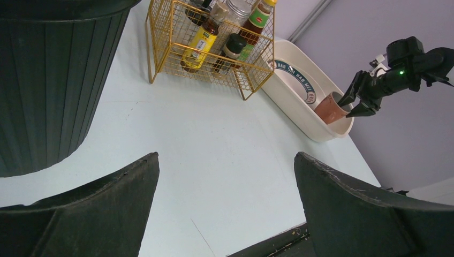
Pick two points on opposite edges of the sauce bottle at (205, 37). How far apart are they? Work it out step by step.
Physical span ≈ 3.7 cm
Opposite edges: (196, 32), (213, 42)
Span in pixels = √((213 - 196)² + (42 - 32)²) = 20 px
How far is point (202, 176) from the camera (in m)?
0.428
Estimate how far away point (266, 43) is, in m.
0.559
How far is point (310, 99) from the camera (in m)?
0.757
